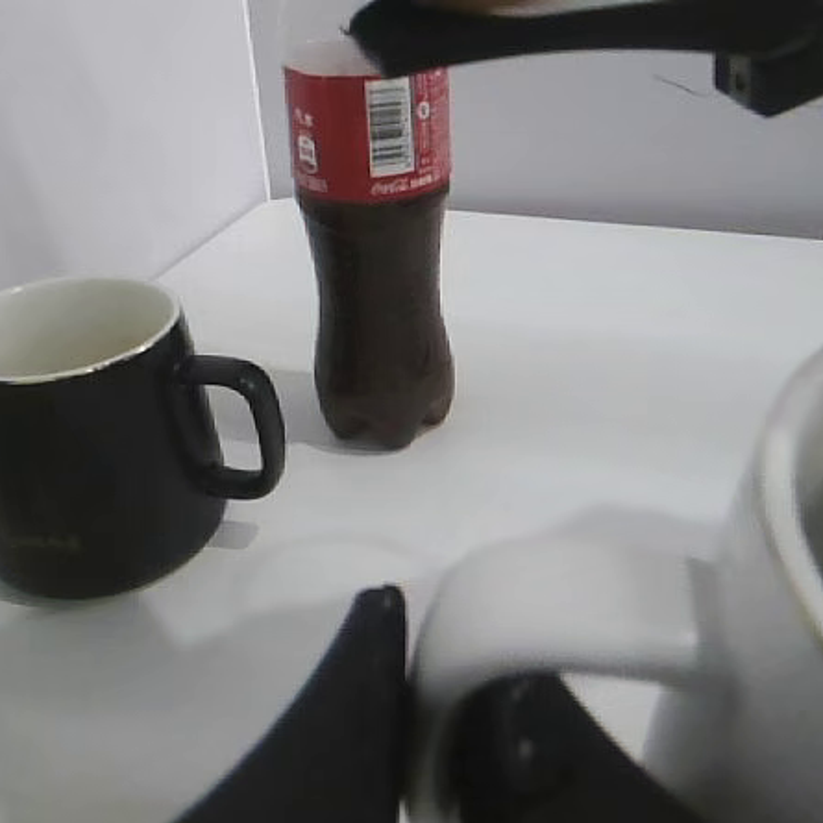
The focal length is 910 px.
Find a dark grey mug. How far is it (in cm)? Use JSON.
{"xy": [80, 435], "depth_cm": 29.2}
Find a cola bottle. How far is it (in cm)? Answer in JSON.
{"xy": [376, 259], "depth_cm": 35.4}
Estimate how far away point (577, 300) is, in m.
0.522
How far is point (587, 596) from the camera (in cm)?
9.0
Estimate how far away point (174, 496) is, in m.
0.321
